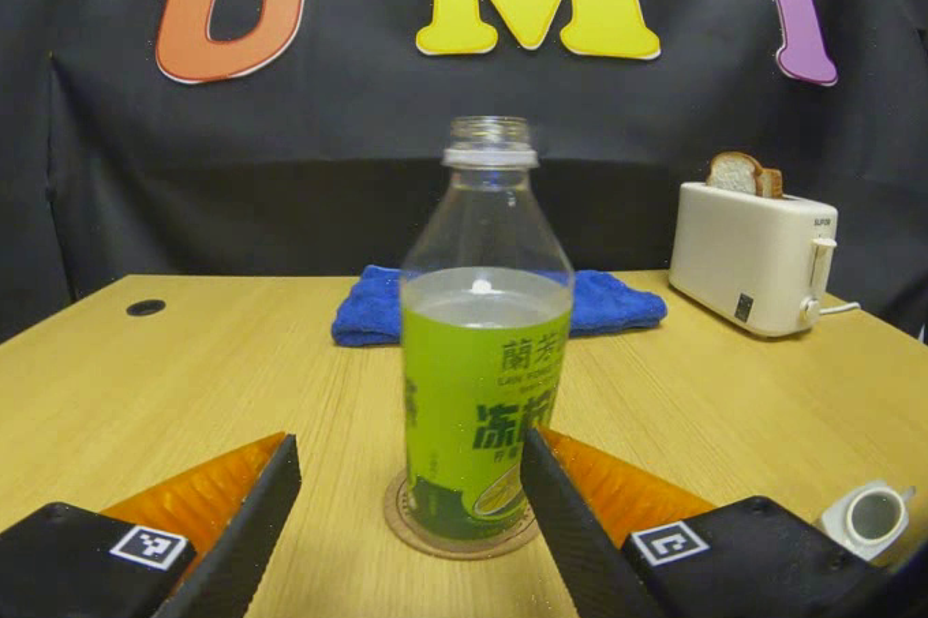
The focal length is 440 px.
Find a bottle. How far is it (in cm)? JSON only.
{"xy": [489, 278], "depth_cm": 12.3}
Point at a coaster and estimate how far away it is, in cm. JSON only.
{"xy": [445, 547], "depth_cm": 15.2}
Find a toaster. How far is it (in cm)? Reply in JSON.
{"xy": [755, 244], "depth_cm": 31.6}
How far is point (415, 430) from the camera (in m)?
0.14
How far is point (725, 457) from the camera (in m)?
0.19
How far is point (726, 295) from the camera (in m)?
0.36
